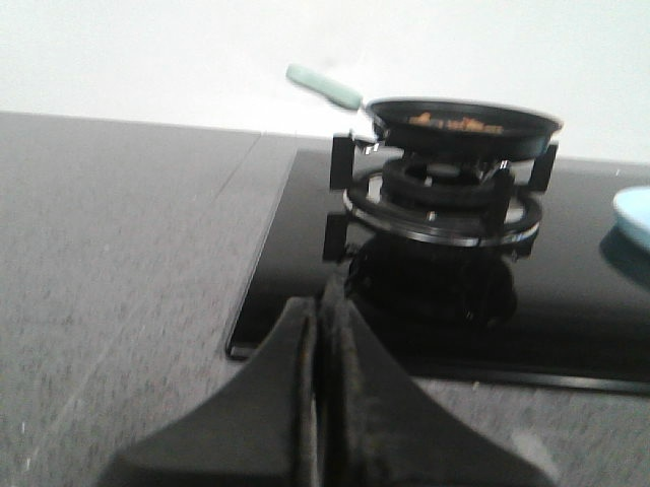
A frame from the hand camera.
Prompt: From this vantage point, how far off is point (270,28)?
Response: Roughly 67.0 cm.

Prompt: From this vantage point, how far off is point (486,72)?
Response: Roughly 68.2 cm.

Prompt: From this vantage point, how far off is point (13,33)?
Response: Roughly 68.3 cm.

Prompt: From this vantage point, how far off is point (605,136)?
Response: Roughly 71.1 cm.

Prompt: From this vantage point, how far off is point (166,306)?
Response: Roughly 29.2 cm.

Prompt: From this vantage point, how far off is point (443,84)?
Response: Roughly 69.1 cm.

